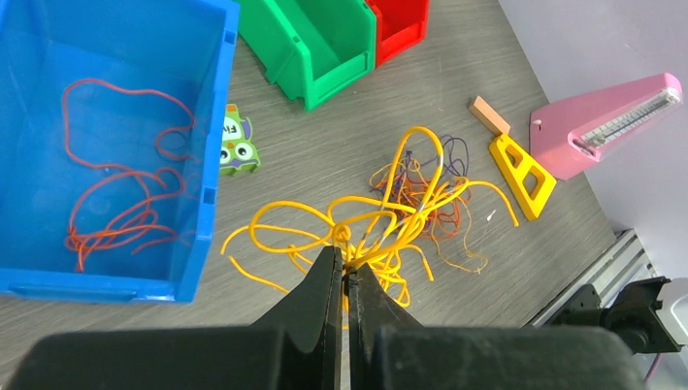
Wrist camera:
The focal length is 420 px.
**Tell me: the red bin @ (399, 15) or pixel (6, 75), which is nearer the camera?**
pixel (6, 75)

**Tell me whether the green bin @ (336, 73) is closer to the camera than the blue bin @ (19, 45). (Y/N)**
N

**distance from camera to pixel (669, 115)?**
670 millimeters

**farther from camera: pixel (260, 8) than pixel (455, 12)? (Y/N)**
N

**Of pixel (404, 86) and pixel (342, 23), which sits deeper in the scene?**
pixel (404, 86)

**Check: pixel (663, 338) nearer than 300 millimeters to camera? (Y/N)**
N

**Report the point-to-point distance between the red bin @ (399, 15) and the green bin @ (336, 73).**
173 millimeters

